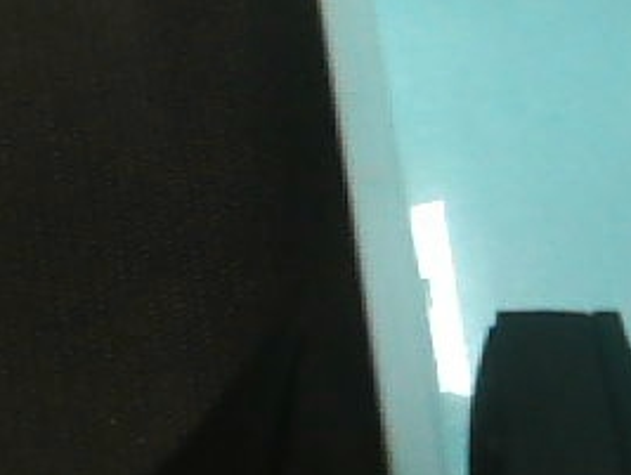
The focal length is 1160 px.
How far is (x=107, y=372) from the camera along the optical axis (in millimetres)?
241

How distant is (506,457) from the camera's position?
90 millimetres

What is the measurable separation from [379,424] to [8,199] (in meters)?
0.09

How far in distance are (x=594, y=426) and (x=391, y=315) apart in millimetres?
100

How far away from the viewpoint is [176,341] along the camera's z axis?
240 mm

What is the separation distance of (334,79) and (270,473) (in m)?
0.13

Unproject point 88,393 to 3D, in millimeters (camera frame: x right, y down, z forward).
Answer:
(-44, 30, 241)

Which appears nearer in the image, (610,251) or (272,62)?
(610,251)

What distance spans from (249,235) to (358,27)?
50mm

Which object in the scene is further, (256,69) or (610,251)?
(256,69)

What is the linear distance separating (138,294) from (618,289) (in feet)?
0.31

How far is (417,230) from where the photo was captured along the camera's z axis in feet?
0.71

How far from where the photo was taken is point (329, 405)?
0.23 m

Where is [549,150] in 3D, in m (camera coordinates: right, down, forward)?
(0.042, -0.015, 0.209)

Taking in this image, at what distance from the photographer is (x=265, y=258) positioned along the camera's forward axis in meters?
0.24

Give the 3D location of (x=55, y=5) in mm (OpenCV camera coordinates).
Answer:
(-53, -48, 241)

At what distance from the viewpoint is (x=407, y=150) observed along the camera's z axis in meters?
0.22

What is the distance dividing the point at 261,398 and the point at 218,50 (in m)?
0.15

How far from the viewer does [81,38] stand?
0.24 m

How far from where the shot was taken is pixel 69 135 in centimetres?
24.1

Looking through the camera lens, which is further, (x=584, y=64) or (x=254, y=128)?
(x=254, y=128)
